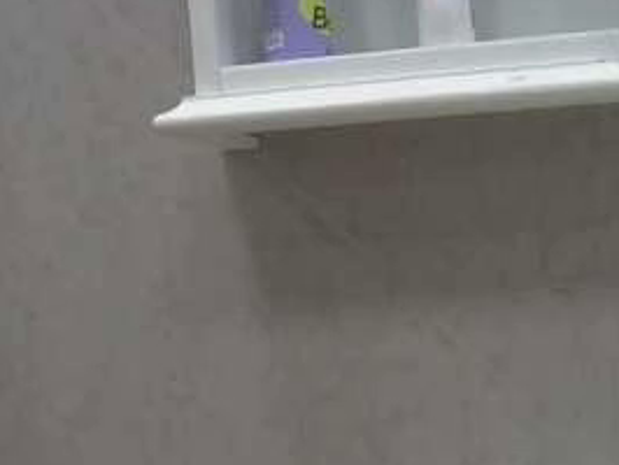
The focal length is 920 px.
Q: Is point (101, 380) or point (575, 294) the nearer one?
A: point (575, 294)
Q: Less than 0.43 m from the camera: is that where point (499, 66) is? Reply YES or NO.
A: NO.
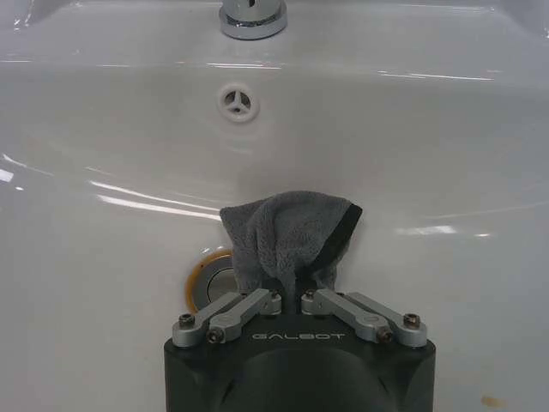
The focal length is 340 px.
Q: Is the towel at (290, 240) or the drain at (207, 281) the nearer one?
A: towel
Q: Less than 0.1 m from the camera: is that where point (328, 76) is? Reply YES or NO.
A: NO.
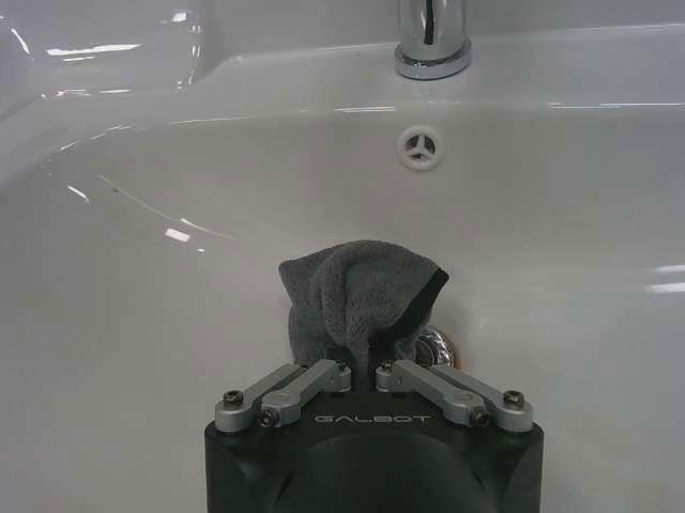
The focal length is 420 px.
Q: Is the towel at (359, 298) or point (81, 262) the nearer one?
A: towel at (359, 298)
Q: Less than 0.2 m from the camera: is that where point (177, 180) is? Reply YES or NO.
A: NO.
